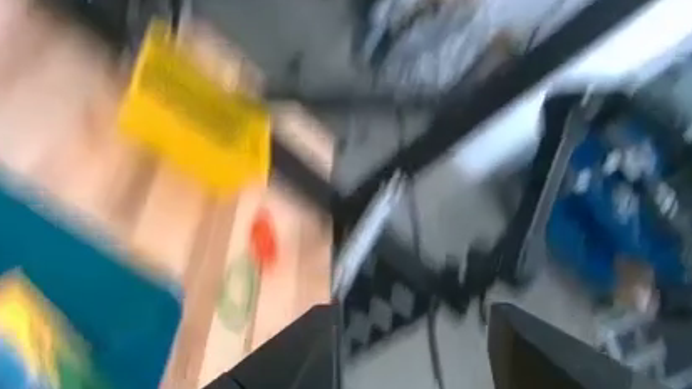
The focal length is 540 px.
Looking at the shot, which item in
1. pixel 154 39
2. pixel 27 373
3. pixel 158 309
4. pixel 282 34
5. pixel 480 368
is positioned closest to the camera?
pixel 27 373

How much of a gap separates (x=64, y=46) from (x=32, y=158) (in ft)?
0.521

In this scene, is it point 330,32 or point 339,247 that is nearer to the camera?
point 339,247

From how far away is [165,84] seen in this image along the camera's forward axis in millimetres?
583

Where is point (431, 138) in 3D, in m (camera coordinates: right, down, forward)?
(0.102, -0.066, 0.648)

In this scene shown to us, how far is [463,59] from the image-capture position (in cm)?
292.9

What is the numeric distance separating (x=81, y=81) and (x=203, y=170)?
136 mm

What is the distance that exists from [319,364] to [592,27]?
1.934ft

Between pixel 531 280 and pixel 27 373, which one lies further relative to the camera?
pixel 531 280

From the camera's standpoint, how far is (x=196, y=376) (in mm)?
415

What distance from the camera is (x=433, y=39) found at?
114.87 inches

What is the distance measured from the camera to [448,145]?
2.112ft

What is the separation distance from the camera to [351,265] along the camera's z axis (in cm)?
65.9

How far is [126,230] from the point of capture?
452mm

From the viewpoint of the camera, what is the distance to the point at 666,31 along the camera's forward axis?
147.89 inches

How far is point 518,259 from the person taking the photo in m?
0.769

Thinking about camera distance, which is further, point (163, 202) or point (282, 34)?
point (282, 34)

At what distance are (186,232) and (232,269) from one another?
0.055 meters

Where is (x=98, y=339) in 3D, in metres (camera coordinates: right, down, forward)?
(-0.170, 0.100, 0.372)

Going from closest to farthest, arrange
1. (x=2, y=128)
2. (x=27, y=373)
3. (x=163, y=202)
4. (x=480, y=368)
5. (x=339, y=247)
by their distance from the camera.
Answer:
(x=27, y=373), (x=2, y=128), (x=163, y=202), (x=339, y=247), (x=480, y=368)

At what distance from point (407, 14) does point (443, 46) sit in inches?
17.24

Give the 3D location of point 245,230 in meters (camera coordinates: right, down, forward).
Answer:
(-0.104, 0.038, 0.573)

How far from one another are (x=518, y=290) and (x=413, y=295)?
0.518ft
